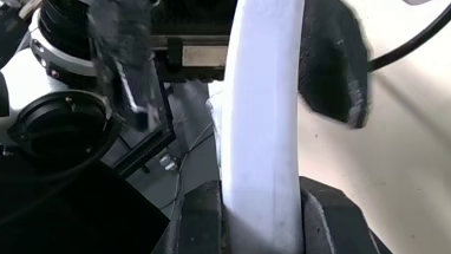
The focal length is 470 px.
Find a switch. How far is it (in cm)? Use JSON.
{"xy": [262, 138], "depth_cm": 8.5}
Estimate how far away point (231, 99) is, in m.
0.089
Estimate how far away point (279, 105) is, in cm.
8.7
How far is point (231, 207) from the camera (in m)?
0.082
